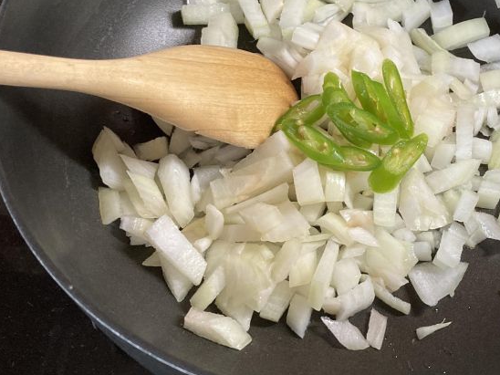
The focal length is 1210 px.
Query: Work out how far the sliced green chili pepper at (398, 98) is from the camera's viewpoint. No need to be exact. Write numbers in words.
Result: forty-six centimetres
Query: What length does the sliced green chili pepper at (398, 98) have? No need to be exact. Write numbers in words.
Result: three centimetres
